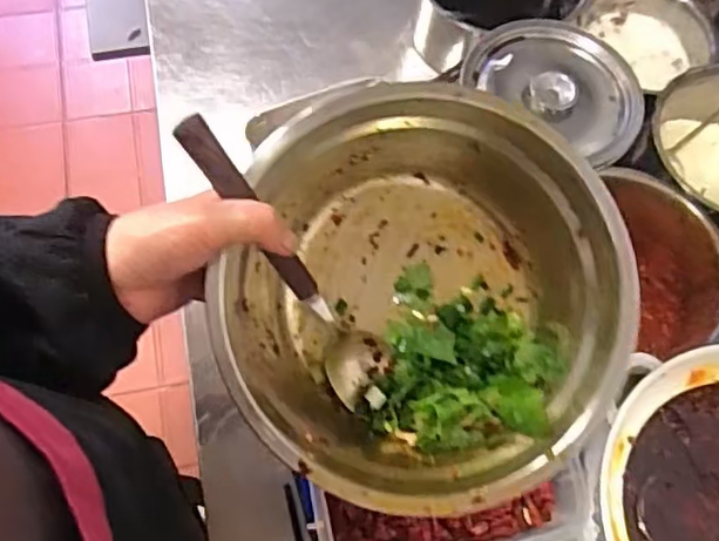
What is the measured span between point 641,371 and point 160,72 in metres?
0.480

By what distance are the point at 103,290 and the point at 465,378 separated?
0.660 ft

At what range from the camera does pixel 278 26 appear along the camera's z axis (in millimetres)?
699

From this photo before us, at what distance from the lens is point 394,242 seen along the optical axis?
0.456 m

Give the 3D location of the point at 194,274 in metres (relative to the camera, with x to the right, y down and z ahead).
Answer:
(-0.083, 0.002, 0.374)

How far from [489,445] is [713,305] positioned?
251mm

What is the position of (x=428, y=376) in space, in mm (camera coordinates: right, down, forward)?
(39, 60, 426)

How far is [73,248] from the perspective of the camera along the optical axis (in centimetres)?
34.5

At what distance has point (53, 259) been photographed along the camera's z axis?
0.341m

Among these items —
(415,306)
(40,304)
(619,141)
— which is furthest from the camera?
(619,141)

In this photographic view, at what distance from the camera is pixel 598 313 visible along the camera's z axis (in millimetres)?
402

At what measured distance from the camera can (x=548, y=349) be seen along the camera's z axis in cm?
42.3

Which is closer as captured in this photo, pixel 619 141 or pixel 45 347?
pixel 45 347

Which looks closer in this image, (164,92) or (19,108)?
(164,92)

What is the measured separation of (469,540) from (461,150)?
0.253 m

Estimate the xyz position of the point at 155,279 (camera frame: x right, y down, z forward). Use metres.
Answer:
(-0.100, 0.005, 0.363)

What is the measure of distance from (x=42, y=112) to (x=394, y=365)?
1.451m

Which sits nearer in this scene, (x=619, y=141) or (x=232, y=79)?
(x=619, y=141)

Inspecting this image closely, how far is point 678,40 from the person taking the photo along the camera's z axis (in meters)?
0.656

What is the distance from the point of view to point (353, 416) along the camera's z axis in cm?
43.2

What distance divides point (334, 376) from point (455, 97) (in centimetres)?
16.9

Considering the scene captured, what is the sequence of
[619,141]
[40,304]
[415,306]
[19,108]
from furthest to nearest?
1. [19,108]
2. [619,141]
3. [415,306]
4. [40,304]

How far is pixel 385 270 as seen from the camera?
0.452 m
